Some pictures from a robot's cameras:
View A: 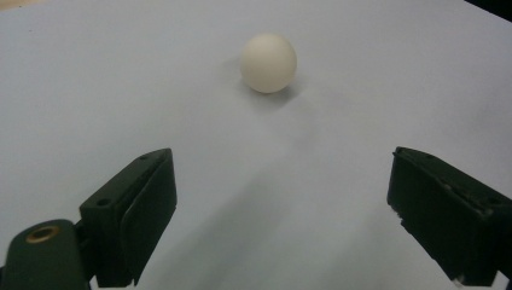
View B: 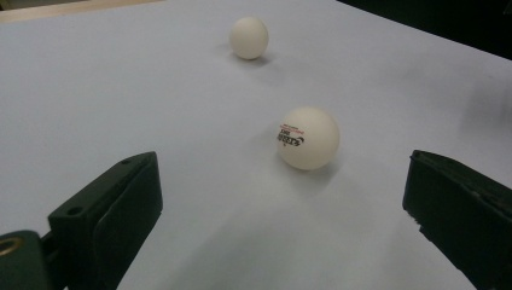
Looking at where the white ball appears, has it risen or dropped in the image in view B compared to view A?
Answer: dropped
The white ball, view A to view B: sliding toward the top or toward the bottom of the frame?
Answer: toward the bottom
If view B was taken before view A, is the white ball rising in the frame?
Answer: yes
